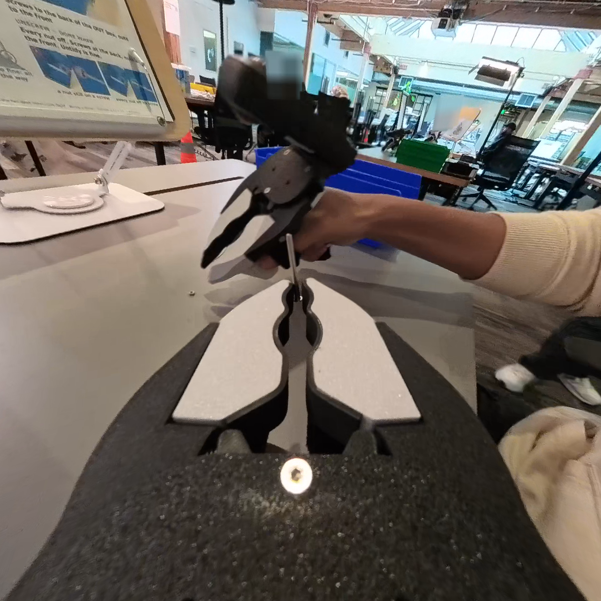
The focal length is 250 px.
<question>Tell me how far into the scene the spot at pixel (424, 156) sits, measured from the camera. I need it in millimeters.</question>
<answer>In this image, the depth of the spot at pixel (424, 156) is roughly 1492 mm.</answer>
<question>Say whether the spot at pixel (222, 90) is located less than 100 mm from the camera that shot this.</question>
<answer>No</answer>
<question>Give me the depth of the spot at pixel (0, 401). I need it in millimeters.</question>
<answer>Measured from the camera, the spot at pixel (0, 401) is 165 mm away.</answer>
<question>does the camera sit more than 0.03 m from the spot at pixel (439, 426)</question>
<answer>Yes</answer>
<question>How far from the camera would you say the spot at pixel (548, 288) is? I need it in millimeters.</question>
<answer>From where the picture was taken, the spot at pixel (548, 288) is about 274 mm away.</answer>
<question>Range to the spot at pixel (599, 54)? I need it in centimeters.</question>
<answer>The spot at pixel (599, 54) appears at a camera distance of 440.3 cm.</answer>
